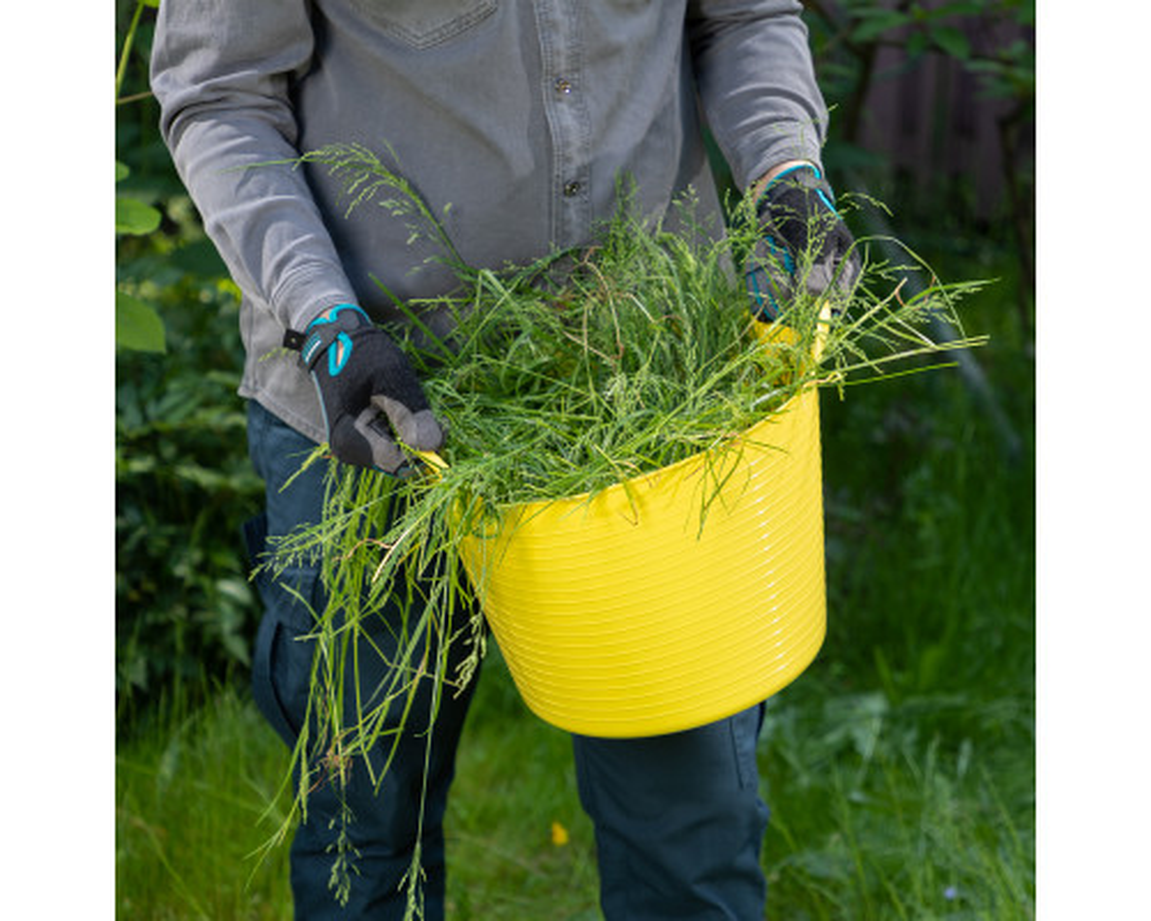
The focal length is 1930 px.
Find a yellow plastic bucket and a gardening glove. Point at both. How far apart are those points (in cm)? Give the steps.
Yellow plastic bucket: at (664, 585), depth ~ 174.0 cm
Gardening glove: at (367, 392), depth ~ 176.8 cm
Difference across the image ~ 32.3 cm
Depth difference = 176.8 - 174.0 = 2.8 cm
Distance = sqrt(difference across the image**2 + depth difference**2) = sqrt(32.3**2 + 2.8**2) = 32.4 cm
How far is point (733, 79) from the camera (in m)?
2.075
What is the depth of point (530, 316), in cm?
195.3
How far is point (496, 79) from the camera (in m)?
1.934
